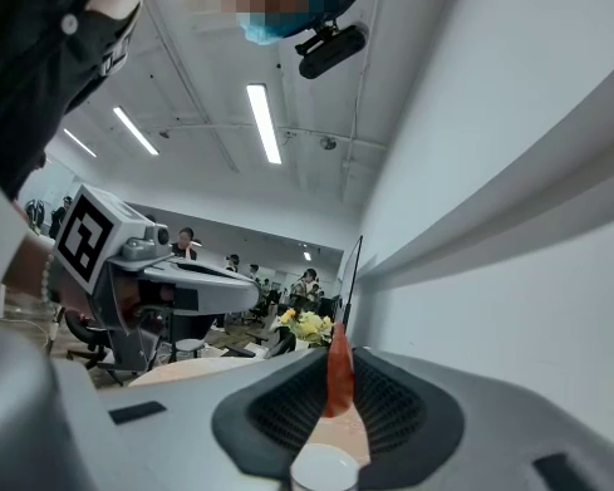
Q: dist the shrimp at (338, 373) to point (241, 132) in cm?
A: 366
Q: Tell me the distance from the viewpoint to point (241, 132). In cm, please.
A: 296
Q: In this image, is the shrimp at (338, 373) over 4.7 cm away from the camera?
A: yes
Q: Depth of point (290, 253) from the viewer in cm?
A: 507
